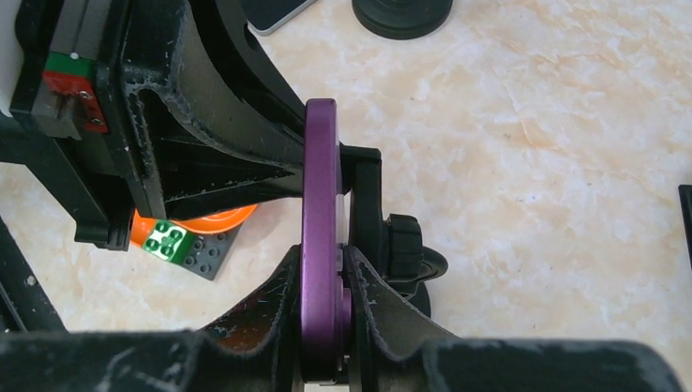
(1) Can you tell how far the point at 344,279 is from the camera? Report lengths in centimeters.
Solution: Somewhere near 11.6 centimeters.
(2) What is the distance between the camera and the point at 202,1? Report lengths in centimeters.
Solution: The depth is 10.3 centimeters.
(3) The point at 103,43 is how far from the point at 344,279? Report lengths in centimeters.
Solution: Around 8.0 centimeters.
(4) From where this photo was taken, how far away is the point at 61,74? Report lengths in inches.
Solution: It's about 2.8 inches away.
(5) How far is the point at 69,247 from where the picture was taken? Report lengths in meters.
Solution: Close to 0.389 meters.
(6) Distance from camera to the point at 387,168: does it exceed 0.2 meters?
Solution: Yes
